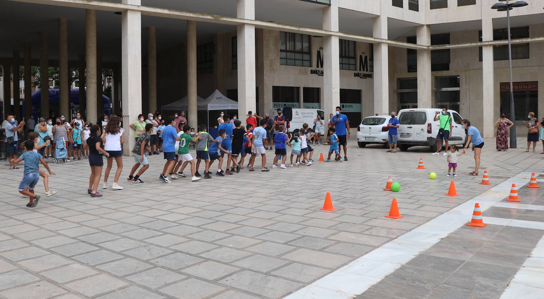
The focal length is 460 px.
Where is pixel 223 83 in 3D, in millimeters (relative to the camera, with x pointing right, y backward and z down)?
(-3199, -30250, -4348)

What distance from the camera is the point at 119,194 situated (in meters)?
9.62

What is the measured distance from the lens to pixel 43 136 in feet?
50.9

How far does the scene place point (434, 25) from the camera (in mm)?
31953

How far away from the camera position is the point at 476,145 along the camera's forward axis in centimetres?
1181

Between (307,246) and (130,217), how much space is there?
321 centimetres

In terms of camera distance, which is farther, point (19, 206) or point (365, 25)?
point (365, 25)

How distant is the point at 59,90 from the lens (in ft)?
90.7

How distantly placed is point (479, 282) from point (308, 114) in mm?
21282

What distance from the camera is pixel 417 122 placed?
1883 centimetres

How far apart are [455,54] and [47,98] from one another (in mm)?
28865

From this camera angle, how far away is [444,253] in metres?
5.23

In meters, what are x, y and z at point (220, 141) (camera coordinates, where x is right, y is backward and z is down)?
(-1.38, -12.32, -0.21)

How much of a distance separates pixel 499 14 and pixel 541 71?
5.96 m

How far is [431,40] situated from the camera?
35031mm

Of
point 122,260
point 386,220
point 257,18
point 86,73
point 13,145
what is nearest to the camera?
point 122,260

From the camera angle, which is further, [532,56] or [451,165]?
[532,56]

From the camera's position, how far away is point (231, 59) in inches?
1166

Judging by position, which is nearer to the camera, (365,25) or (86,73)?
(86,73)

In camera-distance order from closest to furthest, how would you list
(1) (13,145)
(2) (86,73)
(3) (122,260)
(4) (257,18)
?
(3) (122,260), (1) (13,145), (2) (86,73), (4) (257,18)

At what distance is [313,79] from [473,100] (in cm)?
1225

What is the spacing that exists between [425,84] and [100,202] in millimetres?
27826

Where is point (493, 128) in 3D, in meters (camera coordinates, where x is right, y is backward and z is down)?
(14.29, -29.53, -1.34)
